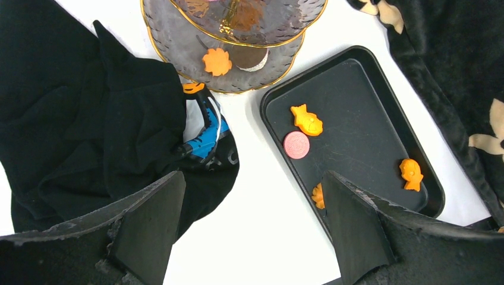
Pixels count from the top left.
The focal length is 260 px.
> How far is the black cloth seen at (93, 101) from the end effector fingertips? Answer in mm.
264 mm
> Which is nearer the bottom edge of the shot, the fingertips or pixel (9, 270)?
pixel (9, 270)
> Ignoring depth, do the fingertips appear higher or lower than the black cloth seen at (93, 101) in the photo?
lower
